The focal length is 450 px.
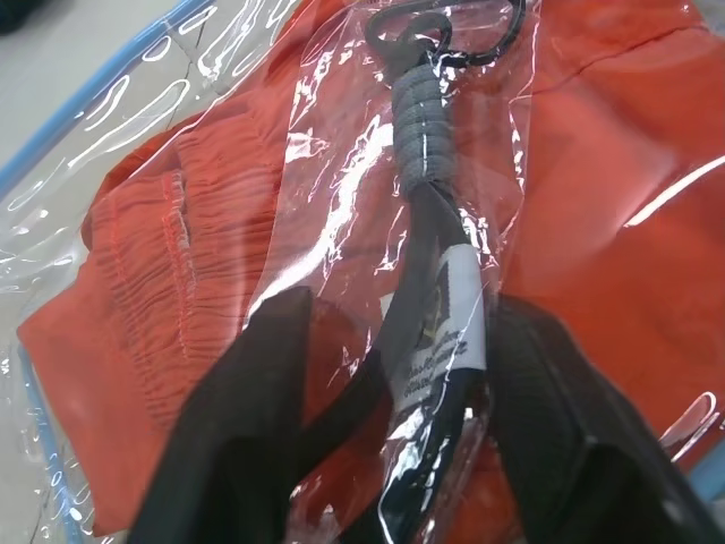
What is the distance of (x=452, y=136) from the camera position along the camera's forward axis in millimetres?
105

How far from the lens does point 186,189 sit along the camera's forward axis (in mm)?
130

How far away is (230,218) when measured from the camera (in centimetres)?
12.2

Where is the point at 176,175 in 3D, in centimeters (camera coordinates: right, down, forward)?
(-5.7, -3.0, 13.7)

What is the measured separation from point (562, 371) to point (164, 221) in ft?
0.36

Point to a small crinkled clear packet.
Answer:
(436, 340)

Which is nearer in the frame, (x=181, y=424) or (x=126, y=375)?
(x=181, y=424)

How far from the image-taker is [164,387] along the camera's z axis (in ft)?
0.35

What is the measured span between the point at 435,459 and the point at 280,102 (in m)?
0.11

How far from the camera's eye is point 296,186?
12.0 centimetres

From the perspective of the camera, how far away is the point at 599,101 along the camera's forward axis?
10.0cm

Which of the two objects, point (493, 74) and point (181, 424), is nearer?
point (181, 424)

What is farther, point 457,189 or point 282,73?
point 282,73

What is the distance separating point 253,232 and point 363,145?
1.46 inches

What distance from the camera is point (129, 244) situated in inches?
5.02

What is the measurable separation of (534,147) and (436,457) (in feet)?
0.23

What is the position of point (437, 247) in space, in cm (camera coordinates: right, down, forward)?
(1.5, -0.5, 8.7)

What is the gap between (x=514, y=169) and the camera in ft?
0.33
